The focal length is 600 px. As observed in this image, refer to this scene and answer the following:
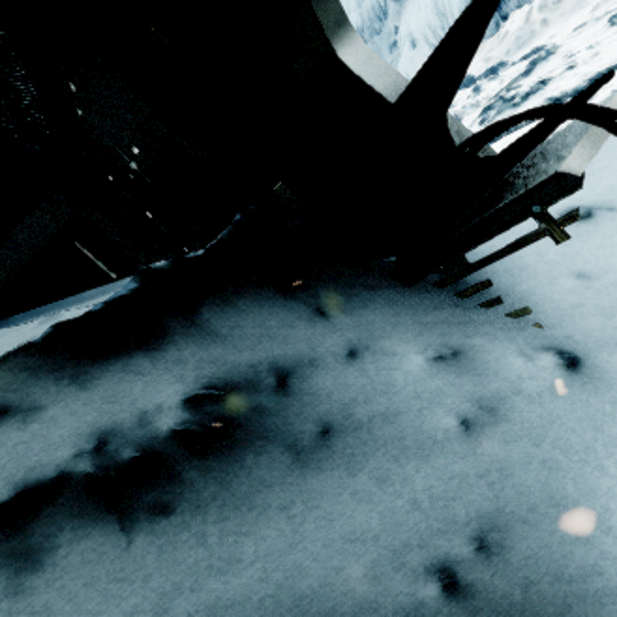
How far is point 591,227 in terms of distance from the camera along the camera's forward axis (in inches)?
94.4

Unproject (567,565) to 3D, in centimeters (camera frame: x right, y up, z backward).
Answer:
(55, -55, -117)

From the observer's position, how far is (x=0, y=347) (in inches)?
94.8

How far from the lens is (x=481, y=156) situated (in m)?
1.84

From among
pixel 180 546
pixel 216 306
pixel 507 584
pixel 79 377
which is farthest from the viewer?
pixel 216 306

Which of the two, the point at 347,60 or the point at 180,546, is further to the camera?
the point at 347,60

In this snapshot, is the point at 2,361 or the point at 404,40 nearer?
the point at 2,361

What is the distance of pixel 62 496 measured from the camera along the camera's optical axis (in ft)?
4.20

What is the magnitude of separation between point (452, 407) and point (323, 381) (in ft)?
1.18

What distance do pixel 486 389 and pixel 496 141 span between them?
6.71 metres

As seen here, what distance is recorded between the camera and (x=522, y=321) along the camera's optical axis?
76.1 inches

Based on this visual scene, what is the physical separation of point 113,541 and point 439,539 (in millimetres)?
699

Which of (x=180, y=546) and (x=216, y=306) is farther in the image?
(x=216, y=306)

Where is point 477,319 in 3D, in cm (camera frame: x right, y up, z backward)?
(55, -5, -195)

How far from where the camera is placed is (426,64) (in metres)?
1.71

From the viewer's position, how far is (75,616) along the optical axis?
1.09m

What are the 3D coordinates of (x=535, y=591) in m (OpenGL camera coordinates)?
(0.46, -0.58, -1.11)

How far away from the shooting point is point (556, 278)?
216 centimetres

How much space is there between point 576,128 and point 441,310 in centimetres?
67

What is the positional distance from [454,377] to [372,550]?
63 cm

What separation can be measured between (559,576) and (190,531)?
79 cm

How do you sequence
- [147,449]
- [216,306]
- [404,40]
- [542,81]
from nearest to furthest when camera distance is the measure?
1. [147,449]
2. [216,306]
3. [542,81]
4. [404,40]

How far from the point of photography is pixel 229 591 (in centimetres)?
113
